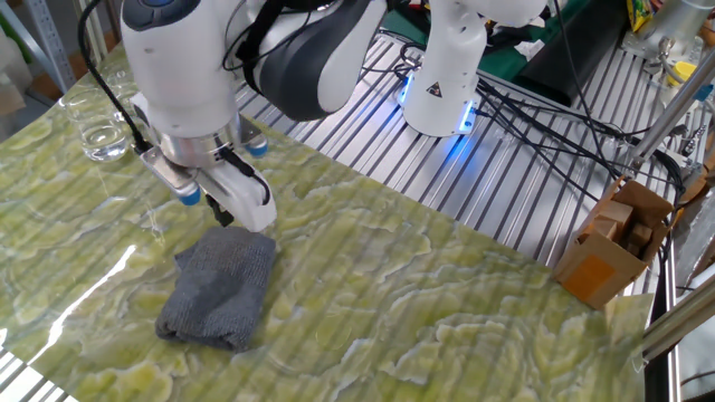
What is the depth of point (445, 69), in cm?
100.0
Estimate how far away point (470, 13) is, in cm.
96.8
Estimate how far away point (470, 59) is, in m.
0.980
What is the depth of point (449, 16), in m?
0.934
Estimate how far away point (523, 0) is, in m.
0.824
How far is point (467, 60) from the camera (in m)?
0.980
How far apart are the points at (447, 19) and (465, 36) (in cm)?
4.7
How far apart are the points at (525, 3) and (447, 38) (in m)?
0.165
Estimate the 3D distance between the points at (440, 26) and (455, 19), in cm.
2.9
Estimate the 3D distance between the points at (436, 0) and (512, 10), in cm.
14.8
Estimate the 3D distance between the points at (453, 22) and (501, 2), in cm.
12.1
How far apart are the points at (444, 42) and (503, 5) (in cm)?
14.7
